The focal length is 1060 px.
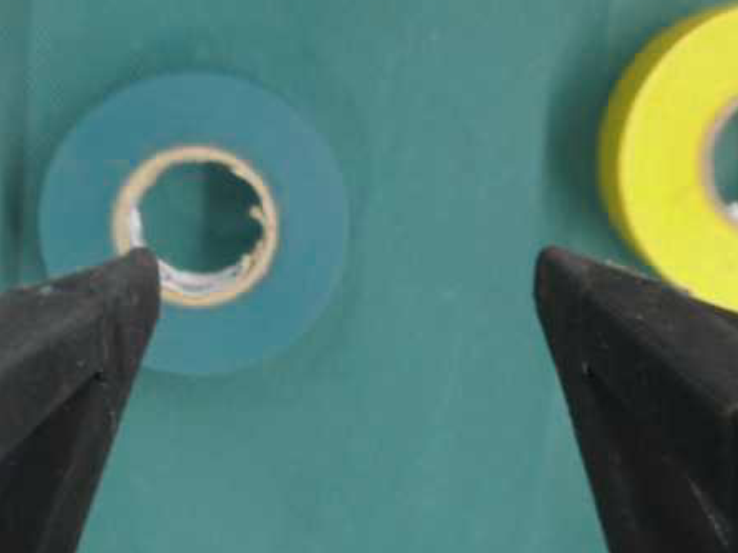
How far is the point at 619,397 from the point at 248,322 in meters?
0.135

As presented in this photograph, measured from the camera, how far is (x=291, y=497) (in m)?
0.283

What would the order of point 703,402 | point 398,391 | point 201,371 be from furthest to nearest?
point 398,391 → point 201,371 → point 703,402

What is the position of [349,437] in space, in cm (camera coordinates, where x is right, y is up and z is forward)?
(-0.5, -4.2, 28.1)

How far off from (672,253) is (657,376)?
149mm

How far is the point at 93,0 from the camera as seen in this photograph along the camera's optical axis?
25.4 cm

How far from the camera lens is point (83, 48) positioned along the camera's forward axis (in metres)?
0.255

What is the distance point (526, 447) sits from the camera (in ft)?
0.938

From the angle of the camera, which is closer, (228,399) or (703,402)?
(703,402)

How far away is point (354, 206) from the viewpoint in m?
0.269

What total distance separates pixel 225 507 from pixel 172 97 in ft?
0.360

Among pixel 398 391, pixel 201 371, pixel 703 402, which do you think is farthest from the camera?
pixel 398 391

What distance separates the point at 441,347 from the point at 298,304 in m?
0.045

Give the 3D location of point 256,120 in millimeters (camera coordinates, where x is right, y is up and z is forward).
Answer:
(-26, 37, 245)

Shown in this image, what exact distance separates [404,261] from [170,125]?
7.0cm

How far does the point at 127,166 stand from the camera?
24.5 centimetres

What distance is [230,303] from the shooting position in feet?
0.829

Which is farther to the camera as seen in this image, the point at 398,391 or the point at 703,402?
the point at 398,391

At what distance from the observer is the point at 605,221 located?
276mm

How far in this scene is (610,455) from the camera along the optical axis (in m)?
0.138

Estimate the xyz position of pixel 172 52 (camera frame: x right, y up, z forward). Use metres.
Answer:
(-0.048, 0.055, 0.257)

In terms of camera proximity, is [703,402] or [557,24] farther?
[557,24]

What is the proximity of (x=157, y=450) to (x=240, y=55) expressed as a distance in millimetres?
104
